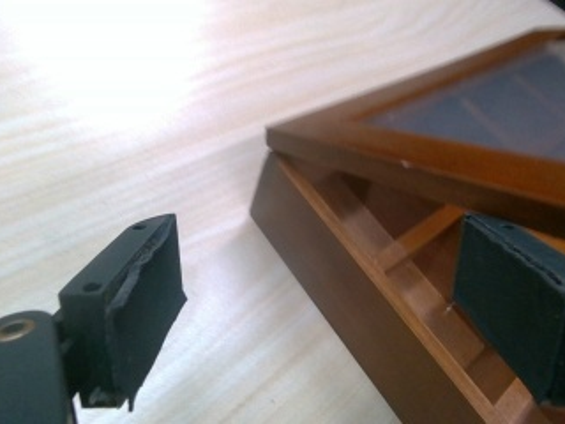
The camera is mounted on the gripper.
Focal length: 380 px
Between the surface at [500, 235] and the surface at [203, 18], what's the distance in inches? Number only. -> 11.1
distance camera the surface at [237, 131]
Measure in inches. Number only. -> 9.5
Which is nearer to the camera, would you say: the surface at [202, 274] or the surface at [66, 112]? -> surface at [202, 274]
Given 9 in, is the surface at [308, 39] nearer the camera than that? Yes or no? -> No
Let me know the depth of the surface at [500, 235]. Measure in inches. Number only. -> 3.2
